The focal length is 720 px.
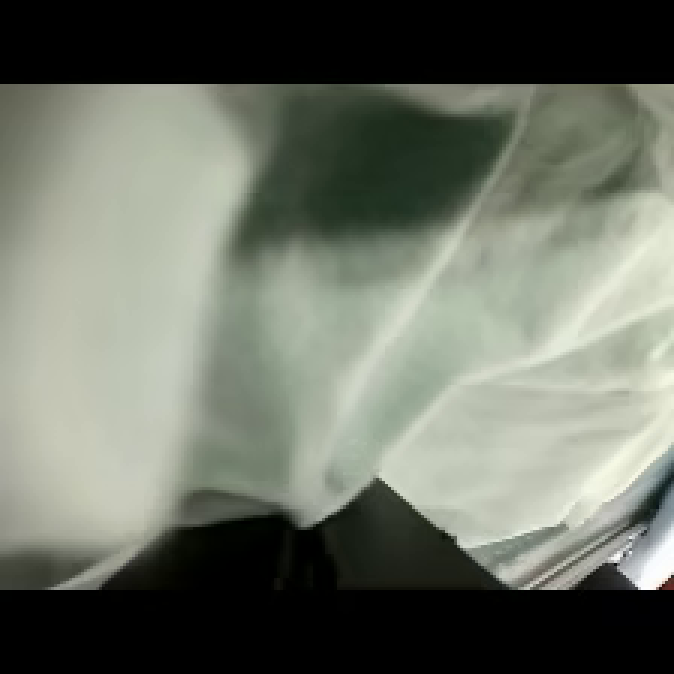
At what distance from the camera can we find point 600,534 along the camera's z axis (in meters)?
0.594

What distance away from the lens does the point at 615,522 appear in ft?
1.978

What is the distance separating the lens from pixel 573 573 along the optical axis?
0.600 m
